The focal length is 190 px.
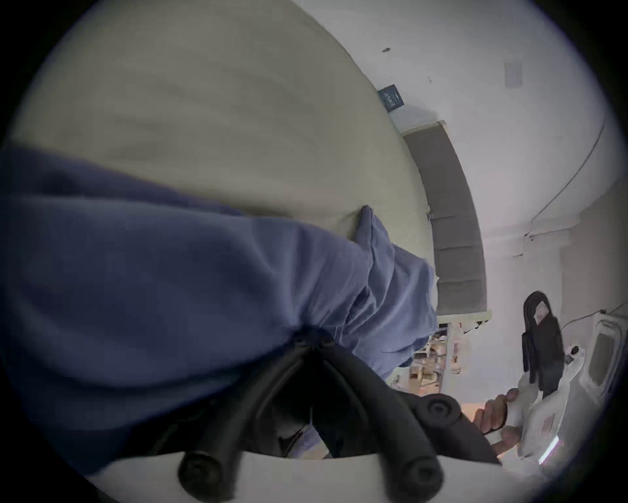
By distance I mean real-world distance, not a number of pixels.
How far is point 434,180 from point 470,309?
0.689 meters

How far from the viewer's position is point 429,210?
0.826 meters

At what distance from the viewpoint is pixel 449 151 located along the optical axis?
31.17 inches

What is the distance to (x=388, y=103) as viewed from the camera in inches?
31.91

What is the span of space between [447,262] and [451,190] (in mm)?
388

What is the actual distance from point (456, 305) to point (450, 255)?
24.0 centimetres

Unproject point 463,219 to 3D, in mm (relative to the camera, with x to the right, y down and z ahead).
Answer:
(744, -162, 723)

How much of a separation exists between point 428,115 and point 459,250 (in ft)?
2.904

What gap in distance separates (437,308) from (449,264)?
22.0 cm

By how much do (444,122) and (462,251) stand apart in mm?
883

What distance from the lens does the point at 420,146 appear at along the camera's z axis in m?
0.895

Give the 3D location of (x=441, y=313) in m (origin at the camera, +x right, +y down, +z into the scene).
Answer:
(0.596, 0.289, 0.712)

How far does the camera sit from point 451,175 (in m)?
0.777

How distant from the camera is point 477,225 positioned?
68.0 cm

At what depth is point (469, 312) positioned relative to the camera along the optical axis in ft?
2.087

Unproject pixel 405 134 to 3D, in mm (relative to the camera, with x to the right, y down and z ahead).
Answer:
(590, -767, 958)

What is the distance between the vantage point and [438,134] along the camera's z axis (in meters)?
0.836

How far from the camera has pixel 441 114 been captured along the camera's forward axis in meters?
0.795
